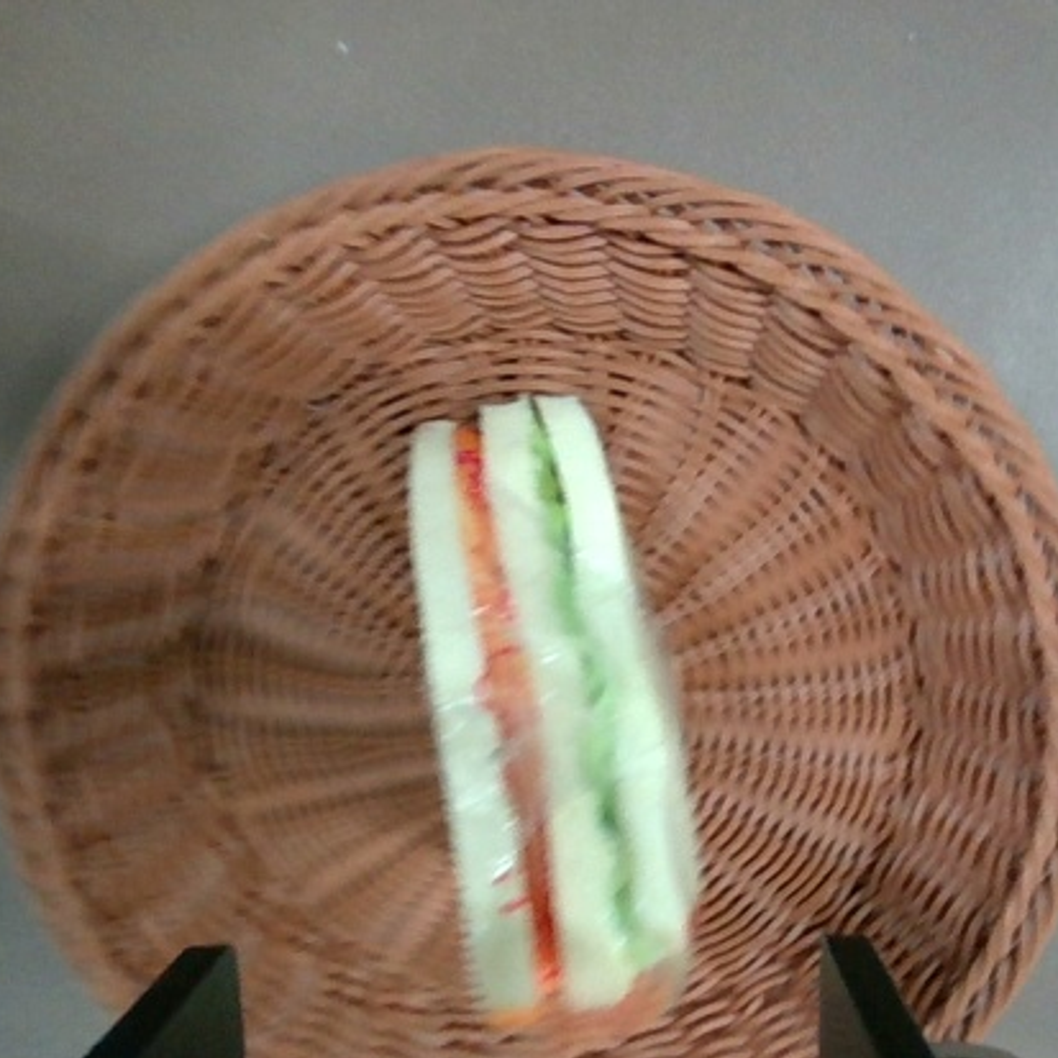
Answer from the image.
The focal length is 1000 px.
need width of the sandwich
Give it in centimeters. 5.1
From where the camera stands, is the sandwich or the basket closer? sandwich
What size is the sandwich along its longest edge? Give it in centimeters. 14.0
